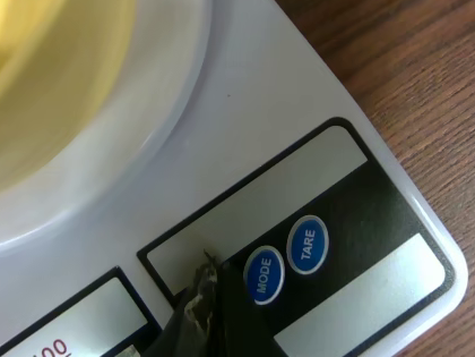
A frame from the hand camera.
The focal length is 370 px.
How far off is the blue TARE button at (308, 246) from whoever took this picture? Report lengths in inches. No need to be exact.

4 inches.

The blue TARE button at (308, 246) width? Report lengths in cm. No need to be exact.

1 centimeter.

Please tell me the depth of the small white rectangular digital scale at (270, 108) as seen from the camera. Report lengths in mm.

104 millimeters.

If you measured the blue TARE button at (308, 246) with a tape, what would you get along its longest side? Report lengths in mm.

16 millimeters.

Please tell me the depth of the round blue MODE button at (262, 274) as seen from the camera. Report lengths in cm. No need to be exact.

10 centimeters.

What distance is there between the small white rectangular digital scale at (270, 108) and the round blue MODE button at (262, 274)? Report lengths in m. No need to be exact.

0.05 meters.

